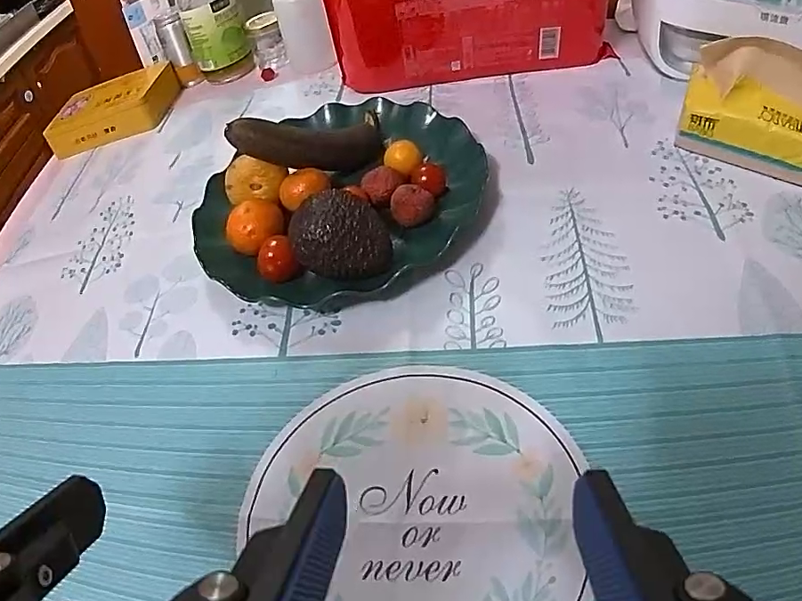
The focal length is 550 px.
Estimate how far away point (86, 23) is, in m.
0.57
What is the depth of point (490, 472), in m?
0.29
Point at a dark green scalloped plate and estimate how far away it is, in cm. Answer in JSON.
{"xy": [444, 138], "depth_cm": 43.5}
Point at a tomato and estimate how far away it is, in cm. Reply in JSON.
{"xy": [276, 255], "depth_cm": 35.5}
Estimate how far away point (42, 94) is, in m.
1.17
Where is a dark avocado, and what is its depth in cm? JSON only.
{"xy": [340, 239], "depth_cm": 33.3}
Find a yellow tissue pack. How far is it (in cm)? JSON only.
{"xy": [750, 110], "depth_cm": 38.2}
